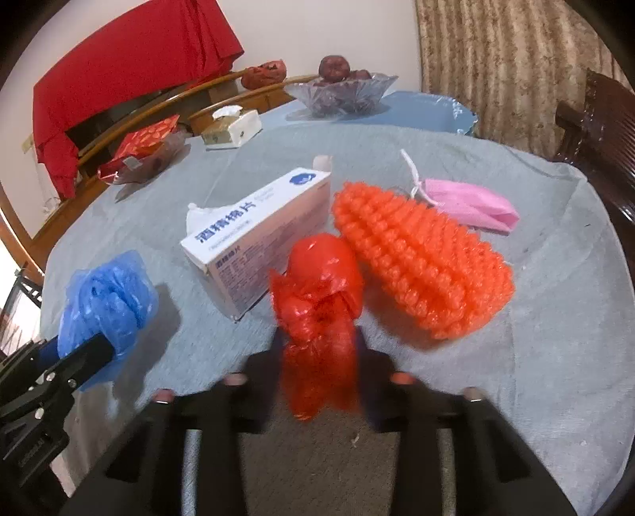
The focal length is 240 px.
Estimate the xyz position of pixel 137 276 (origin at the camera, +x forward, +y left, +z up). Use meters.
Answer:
(0.124, 0.116, -0.004)

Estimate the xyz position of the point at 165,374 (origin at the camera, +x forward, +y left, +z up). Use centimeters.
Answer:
(13.2, 10.4, -7.2)

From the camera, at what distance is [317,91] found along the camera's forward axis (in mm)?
392

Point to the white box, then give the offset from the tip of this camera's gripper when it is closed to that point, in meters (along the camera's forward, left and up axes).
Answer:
(258, 234), offset (-0.005, 0.032, 0.055)

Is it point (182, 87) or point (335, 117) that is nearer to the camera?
point (335, 117)

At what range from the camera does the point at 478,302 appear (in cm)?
8.4

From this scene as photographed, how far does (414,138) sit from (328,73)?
307mm

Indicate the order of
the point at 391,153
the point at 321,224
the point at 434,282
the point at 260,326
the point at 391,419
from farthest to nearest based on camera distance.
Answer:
the point at 391,153 → the point at 321,224 → the point at 260,326 → the point at 434,282 → the point at 391,419

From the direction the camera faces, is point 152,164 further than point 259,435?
Yes

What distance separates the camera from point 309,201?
0.487ft

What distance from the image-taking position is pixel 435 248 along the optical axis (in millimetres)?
96

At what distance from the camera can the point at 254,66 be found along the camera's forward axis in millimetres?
1063

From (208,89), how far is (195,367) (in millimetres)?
1241

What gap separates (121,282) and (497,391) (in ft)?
0.727

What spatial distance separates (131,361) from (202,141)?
624mm

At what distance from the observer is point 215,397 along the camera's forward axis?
0.068 meters

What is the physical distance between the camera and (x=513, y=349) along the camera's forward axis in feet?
0.329

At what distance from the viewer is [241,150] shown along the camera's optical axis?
399 millimetres

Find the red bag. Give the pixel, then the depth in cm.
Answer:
(318, 294), 10.3 cm
